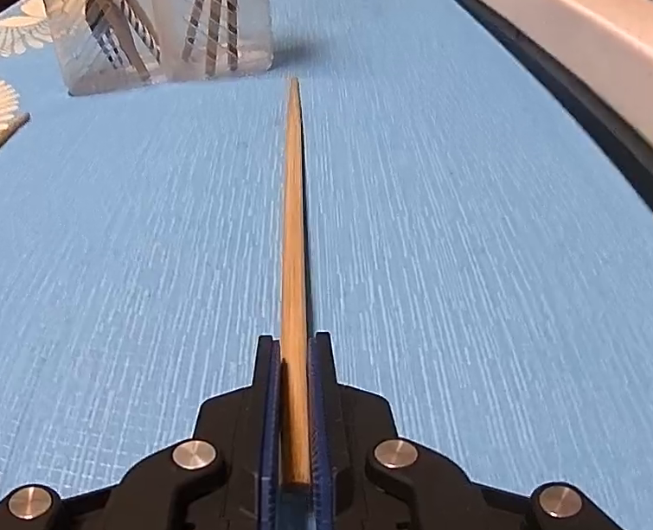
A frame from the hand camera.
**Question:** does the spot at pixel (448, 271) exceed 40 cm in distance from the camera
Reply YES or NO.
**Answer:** NO

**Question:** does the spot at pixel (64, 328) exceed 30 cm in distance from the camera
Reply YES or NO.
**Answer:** NO

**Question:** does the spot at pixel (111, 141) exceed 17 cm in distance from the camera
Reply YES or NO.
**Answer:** YES

